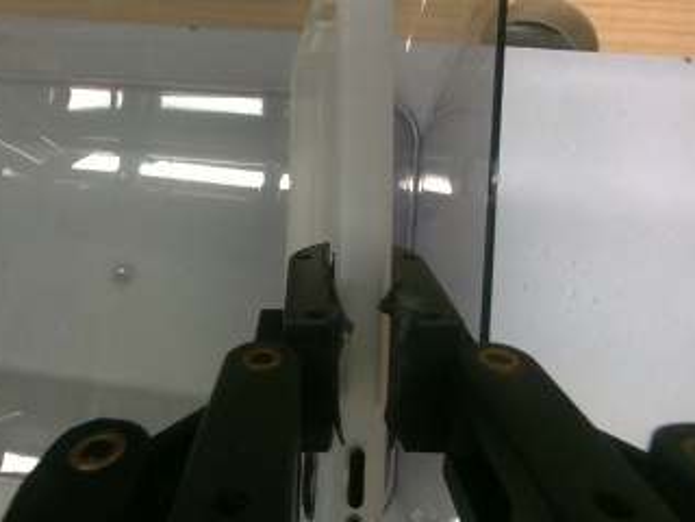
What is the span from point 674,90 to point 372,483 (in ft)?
0.64

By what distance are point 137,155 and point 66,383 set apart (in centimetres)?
9.7

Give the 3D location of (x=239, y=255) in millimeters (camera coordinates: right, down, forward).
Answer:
(-43, -2, 185)

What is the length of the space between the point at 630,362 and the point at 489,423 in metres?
0.15

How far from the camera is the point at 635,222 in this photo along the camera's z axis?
0.19 metres

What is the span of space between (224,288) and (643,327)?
0.16 meters

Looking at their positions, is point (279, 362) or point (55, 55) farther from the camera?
point (55, 55)

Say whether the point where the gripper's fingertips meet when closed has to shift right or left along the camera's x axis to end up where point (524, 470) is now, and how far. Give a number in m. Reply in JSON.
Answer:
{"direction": "right", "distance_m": 0.021}

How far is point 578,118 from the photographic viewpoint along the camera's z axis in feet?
0.63

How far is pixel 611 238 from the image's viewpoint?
0.613ft

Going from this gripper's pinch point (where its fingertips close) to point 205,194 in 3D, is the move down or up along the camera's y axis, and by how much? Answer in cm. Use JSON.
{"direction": "up", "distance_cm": 3.3}

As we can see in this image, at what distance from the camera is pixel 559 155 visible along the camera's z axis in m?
0.19

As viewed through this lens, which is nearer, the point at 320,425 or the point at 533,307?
the point at 320,425

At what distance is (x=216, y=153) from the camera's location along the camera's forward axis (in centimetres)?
19.0

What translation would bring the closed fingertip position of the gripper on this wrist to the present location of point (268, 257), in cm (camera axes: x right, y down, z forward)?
(-3.0, -0.8, 7.2)

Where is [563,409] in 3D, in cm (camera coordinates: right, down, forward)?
(2.8, 1.9, 6.3)

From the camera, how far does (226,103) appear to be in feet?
0.63

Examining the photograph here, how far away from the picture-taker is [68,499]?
1.87 inches

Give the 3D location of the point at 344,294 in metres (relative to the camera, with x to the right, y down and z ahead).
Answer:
(-0.001, 0.006, 0.087)

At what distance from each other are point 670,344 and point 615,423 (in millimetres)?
35

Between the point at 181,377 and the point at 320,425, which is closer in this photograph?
the point at 320,425

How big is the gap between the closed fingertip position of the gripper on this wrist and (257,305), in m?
0.08

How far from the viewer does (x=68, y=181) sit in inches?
7.41

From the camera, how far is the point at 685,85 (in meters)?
0.20

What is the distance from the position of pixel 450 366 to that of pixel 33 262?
0.18 m
